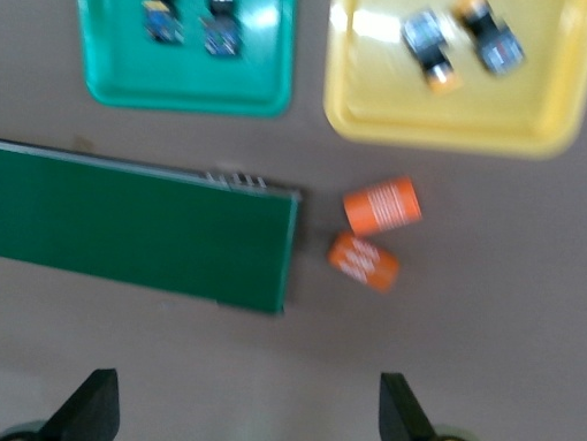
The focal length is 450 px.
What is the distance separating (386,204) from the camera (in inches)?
20.63

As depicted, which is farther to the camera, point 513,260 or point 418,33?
point 513,260

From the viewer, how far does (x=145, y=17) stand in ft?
1.613

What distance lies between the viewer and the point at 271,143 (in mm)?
549

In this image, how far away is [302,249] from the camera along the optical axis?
587 millimetres

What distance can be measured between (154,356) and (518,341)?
1.698 ft

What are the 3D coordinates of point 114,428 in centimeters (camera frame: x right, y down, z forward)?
(-5.9, 6.8, 14.3)

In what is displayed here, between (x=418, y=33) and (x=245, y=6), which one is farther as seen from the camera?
(x=245, y=6)

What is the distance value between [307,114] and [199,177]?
148 mm

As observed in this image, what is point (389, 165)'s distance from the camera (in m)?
0.536

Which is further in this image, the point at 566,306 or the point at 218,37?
the point at 566,306

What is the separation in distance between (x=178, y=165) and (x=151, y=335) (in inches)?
10.66

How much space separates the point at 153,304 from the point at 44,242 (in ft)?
0.567

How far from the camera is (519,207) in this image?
0.527 metres

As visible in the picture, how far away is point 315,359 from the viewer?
0.636 metres

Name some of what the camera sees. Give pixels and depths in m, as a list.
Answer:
- yellow tray (464, 111): 0.506 m
- buttons (429, 40): 0.462 m
- green tray (189, 75): 0.538 m

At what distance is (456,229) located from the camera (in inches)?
21.54

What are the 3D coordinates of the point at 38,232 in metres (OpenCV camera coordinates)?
(-0.327, 0.015, 0.559)
